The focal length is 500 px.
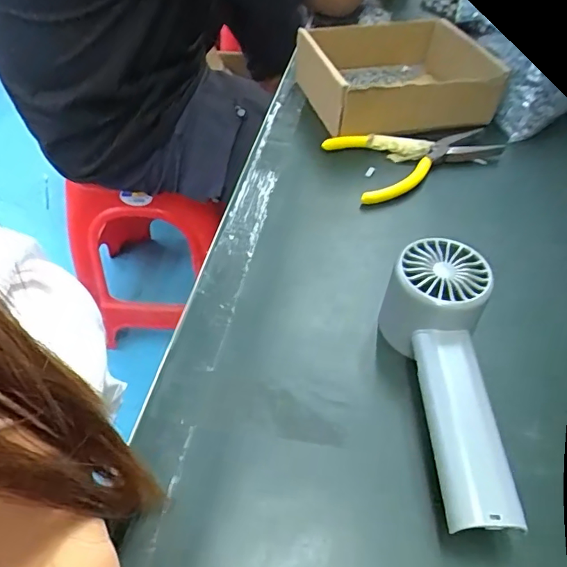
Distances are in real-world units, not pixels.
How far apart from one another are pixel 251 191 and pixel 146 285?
107.9 cm

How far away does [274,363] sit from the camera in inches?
11.64

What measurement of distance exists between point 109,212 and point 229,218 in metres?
0.678

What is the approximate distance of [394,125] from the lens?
473mm

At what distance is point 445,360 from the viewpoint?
0.273m

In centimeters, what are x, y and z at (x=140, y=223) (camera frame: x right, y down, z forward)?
(-40.5, -17.0, 141.1)

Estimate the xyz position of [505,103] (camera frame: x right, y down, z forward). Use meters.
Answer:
(0.210, -0.170, 0.473)

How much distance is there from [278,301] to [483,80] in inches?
11.71

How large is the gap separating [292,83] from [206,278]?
31.0 centimetres

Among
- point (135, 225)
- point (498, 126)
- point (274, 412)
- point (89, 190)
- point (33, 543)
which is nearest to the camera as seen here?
point (33, 543)

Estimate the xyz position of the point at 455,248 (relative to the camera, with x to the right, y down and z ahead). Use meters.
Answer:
(0.101, -0.021, 0.294)

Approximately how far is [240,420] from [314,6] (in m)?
0.652

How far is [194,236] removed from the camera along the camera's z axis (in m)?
1.004

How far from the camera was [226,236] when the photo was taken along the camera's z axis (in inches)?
14.84

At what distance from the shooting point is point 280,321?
1.057ft

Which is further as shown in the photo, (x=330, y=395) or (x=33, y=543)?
(x=330, y=395)

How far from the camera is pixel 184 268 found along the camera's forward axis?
58.36 inches

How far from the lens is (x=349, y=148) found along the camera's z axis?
462 mm

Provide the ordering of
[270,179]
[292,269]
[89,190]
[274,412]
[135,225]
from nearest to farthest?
[274,412] → [292,269] → [270,179] → [89,190] → [135,225]

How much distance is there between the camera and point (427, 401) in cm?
26.7

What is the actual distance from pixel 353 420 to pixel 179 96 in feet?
2.165

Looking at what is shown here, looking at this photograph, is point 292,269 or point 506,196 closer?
point 292,269

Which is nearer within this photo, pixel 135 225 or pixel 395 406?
pixel 395 406
